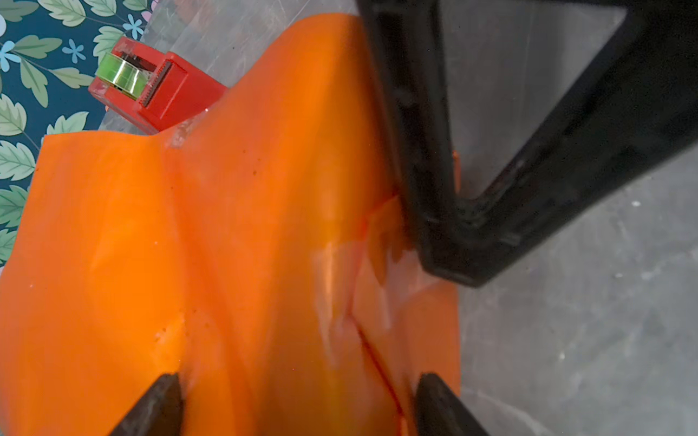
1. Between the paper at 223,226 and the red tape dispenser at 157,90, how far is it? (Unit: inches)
About 6.5 inches apart.
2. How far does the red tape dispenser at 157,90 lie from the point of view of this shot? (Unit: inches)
It's roughly 8.4 inches from the lens.
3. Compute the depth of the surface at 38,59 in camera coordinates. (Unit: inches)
Its depth is about 16.4 inches.
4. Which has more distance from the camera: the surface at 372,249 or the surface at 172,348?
It's the surface at 172,348.
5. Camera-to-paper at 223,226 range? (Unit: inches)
Its depth is about 3.8 inches.
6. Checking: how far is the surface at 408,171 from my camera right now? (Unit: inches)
It's about 3.0 inches away.
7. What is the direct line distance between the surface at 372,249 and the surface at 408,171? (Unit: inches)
They're about 0.7 inches apart.
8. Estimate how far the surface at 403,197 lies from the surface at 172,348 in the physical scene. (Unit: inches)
Just about 3.0 inches.
